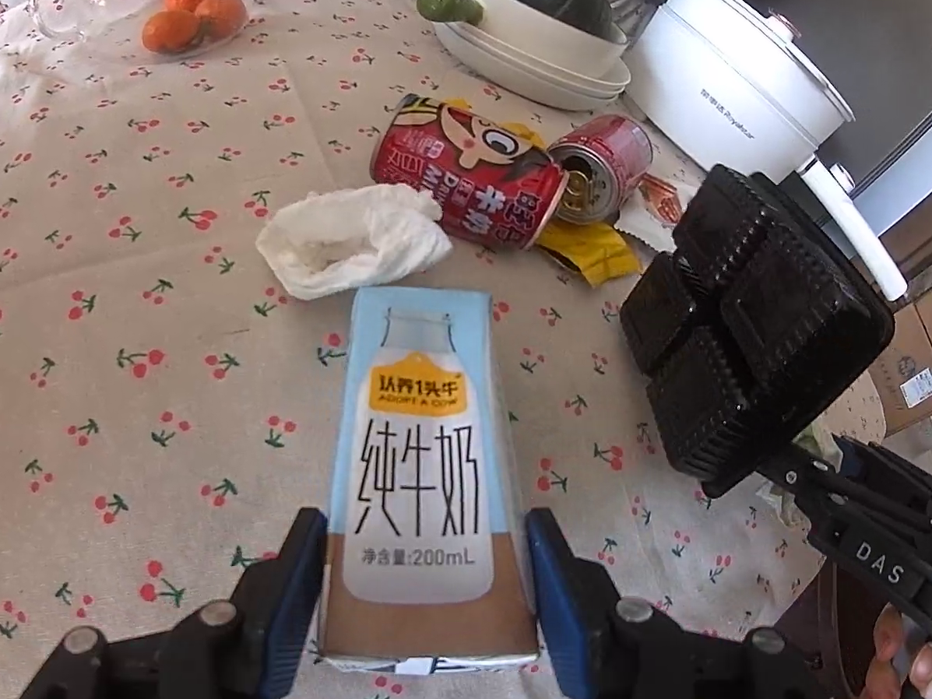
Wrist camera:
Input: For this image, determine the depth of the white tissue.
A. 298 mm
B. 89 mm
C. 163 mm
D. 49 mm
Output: C.
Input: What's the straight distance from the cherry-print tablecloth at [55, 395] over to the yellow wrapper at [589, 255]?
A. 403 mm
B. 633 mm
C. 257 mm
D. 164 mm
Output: C.
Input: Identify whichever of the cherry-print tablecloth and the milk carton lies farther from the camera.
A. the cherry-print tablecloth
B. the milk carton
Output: A.
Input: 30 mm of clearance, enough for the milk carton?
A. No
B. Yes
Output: A.
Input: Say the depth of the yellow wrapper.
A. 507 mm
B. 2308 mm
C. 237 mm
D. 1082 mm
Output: C.
